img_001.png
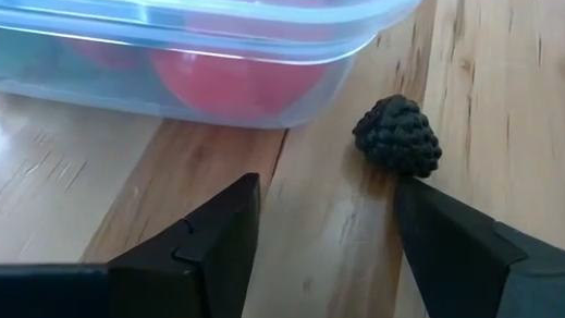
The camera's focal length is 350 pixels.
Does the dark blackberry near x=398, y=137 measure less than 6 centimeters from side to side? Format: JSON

{"result": true}

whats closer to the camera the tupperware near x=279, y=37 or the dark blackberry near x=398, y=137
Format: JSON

{"result": "tupperware"}

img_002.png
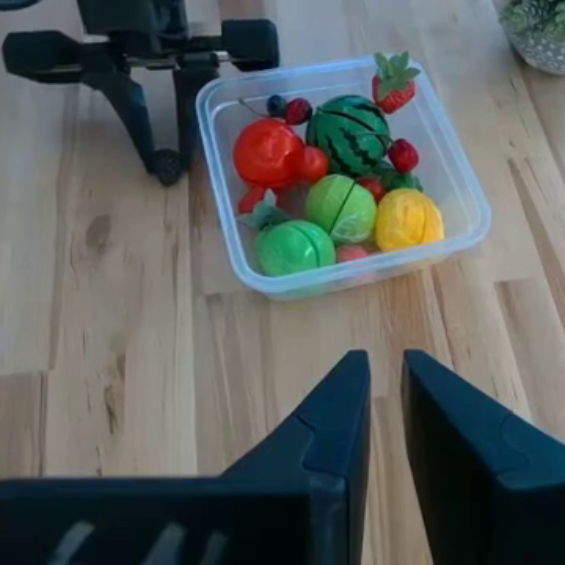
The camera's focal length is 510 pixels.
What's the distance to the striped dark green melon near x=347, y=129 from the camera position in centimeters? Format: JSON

{"result_cm": 37.8}

